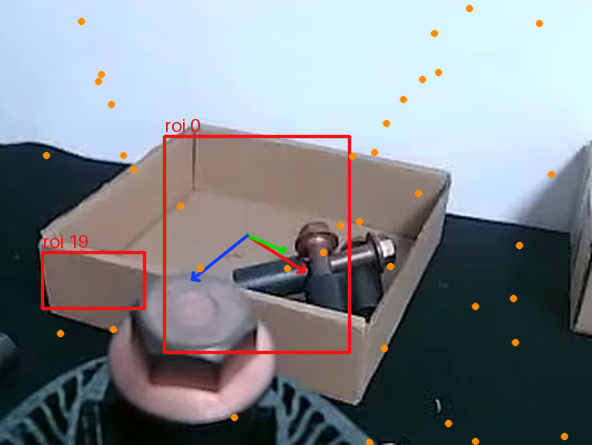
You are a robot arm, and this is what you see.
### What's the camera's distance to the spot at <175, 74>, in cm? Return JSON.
{"answer_cm": 50.2}

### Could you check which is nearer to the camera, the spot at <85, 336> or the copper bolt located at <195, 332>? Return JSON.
{"answer": "copper bolt located at <195, 332>"}

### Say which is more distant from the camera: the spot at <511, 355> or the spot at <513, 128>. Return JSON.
{"answer": "spot at <513, 128>"}

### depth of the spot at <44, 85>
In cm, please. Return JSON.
{"answer_cm": 52.5}

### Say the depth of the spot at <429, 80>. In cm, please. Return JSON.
{"answer_cm": 47.3}

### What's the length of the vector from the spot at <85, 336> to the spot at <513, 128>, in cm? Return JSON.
{"answer_cm": 26.3}

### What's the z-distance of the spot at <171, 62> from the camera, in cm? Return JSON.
{"answer_cm": 49.9}

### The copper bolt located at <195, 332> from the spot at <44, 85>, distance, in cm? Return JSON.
{"answer_cm": 45.8}

